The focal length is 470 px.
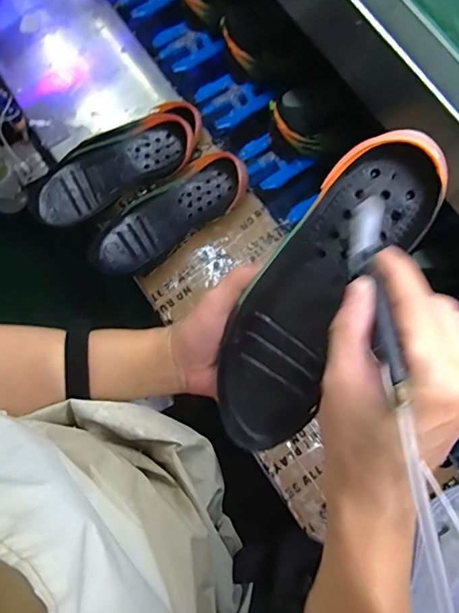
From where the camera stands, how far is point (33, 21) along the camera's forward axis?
87.0 cm

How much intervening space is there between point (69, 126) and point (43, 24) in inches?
9.32

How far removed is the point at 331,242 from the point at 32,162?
690mm

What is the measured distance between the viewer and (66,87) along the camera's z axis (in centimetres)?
84.0

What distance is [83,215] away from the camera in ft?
2.328

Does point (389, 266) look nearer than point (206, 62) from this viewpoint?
Yes

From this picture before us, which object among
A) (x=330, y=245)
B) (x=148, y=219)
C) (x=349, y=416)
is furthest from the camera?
(x=148, y=219)

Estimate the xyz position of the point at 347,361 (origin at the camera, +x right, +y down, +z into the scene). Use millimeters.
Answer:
(64, 30, 254)

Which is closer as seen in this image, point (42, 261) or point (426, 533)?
point (426, 533)

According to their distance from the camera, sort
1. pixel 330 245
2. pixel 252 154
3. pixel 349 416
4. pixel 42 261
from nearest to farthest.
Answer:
pixel 349 416
pixel 330 245
pixel 252 154
pixel 42 261

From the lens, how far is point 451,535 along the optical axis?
653mm

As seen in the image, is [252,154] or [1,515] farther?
[252,154]

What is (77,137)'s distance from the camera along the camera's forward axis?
0.805 metres

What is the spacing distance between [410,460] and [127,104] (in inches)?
31.02

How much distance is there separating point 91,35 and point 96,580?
91.3 centimetres

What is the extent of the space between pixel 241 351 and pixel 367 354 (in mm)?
168

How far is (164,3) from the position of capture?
2.956ft

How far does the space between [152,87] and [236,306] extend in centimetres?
60.2

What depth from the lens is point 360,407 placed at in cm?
24.1

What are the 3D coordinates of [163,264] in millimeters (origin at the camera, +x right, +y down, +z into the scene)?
(-107, -68, 758)

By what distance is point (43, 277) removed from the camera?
149.8 centimetres

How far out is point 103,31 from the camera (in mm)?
856

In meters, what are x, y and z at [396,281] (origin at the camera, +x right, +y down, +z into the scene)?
(0.093, -0.014, 0.260)
